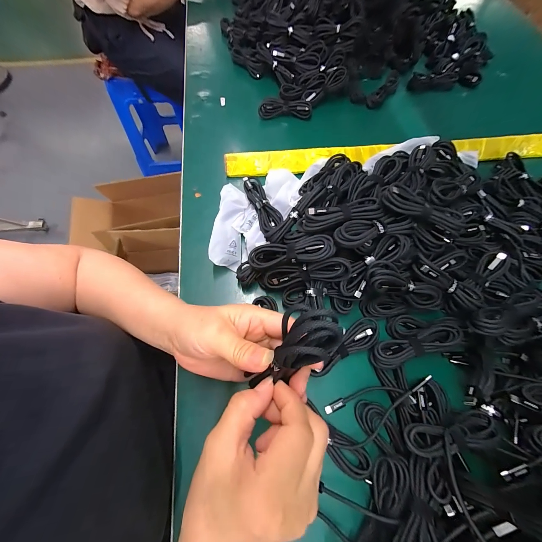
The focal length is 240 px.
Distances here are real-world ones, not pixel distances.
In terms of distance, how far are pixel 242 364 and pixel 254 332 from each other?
3.1cm

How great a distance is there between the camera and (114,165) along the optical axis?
80.12 inches

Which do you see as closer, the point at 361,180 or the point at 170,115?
the point at 361,180

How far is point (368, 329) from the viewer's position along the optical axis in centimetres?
32.3

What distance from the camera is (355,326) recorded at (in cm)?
32.6

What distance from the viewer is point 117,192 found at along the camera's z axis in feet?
3.11

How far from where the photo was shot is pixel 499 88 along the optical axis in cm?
58.1

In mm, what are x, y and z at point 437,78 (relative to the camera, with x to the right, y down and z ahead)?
(391, -453, 565)

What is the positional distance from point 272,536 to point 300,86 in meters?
0.69

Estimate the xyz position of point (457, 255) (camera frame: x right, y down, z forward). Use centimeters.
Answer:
(25.0, -2.0, 32.1)

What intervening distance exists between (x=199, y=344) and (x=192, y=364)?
42 mm

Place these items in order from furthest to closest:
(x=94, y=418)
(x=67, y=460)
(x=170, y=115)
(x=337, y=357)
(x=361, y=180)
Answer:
(x=170, y=115)
(x=361, y=180)
(x=337, y=357)
(x=94, y=418)
(x=67, y=460)

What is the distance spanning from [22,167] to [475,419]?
2.54 meters

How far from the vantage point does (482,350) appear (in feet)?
0.97

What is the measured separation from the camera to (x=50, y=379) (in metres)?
0.18

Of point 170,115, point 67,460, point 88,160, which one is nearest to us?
point 67,460

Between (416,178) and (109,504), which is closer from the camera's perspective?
(109,504)

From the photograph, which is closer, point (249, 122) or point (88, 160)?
point (249, 122)

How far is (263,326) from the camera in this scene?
0.20 m

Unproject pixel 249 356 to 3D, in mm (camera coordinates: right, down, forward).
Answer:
(-16, 63, 177)

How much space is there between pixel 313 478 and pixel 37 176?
94.83 inches

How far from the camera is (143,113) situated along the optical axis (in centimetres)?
134.7

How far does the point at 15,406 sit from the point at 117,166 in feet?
7.89
